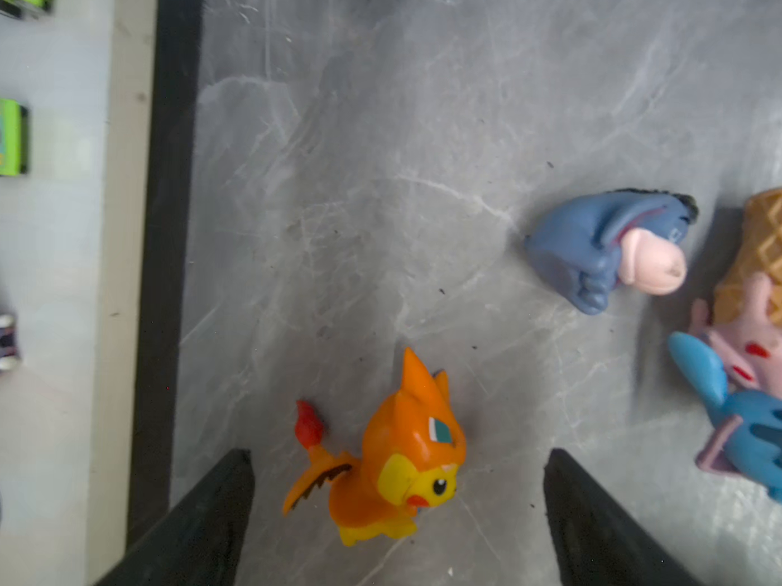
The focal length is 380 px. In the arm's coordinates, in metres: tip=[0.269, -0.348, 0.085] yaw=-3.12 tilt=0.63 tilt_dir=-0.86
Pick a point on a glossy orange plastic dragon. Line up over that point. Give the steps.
Glossy orange plastic dragon: pixel (402, 478)
Where the gripper would land: (452, 407)
Gap right in the image ~ -0.012 m
Gap up in the image ~ -0.019 m
Image right, in the arm's axes = (cos(yaw), sin(yaw)) = (cos(-3.12), sin(-3.12)) = (-1.000, -0.022)
Image up, in the arm's axes = (-sin(yaw), cos(yaw)) = (0.022, -1.000)
Move = gap right * image right + gap up * image up = -0.012 * (-1.000, -0.022) + (-0.019) * (0.022, -1.000) = (0.012, 0.019) m
New position = tip + move = (0.269, -0.348) + (0.012, 0.019) = (0.281, -0.329) m
Length of the move = sqrt(0.012**2 + 0.019**2) = 0.022 m
Lined up before the move (within 0.02 m)? 0.022 >= 0.02, so no
